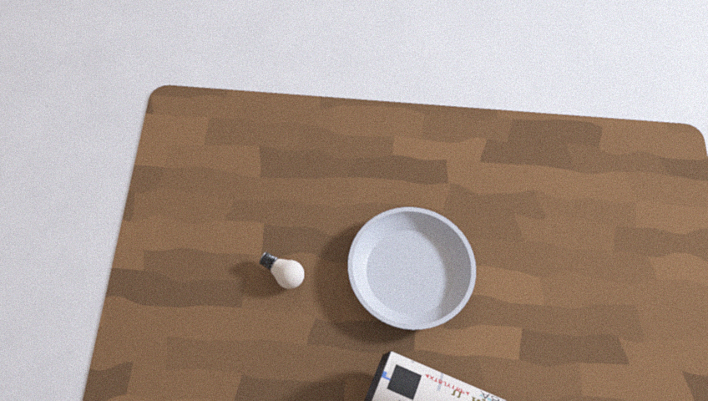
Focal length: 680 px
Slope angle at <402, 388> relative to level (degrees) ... 1
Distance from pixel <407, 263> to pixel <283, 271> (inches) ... 4.0
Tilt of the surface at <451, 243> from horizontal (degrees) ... 41
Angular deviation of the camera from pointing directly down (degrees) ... 25
